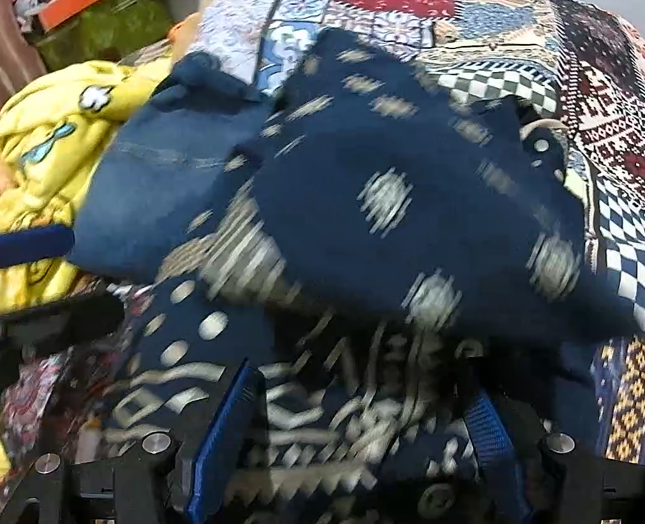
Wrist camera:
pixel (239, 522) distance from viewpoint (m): 0.096
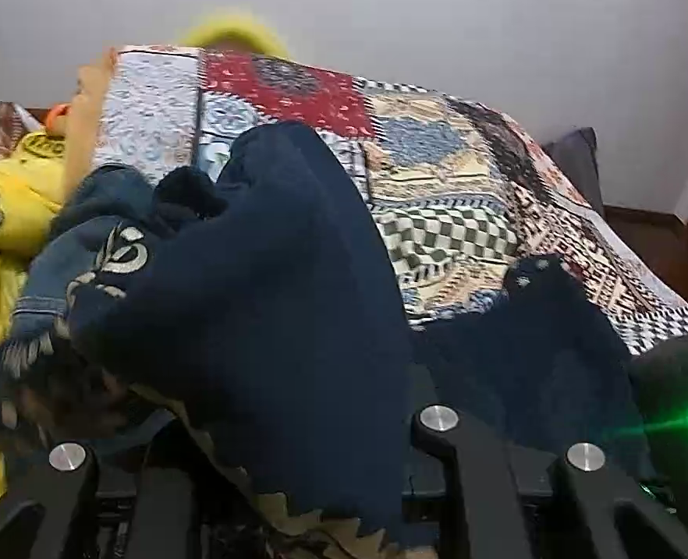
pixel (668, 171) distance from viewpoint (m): 1.721
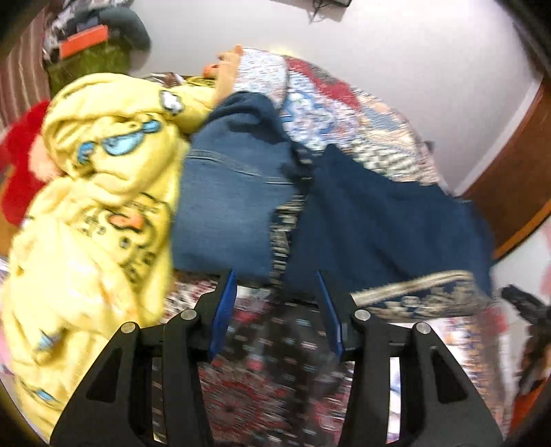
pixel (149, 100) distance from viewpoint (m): 0.182
